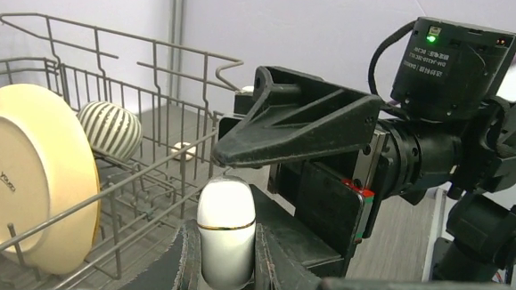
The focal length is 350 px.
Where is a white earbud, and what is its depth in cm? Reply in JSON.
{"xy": [225, 207], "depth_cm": 12.7}
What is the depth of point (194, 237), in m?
0.125
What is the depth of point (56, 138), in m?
0.302
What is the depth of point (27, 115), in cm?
30.8
